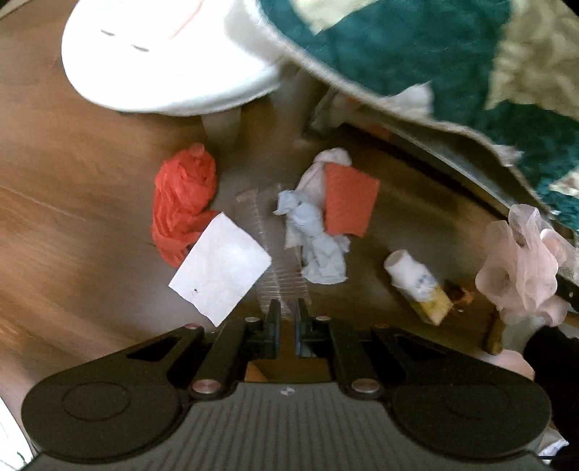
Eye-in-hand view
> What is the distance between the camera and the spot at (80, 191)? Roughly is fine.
roughly 31 cm
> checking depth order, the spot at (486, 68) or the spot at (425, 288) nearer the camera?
the spot at (486, 68)
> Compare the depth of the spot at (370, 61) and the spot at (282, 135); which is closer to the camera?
the spot at (370, 61)
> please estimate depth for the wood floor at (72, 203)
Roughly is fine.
roughly 31 cm
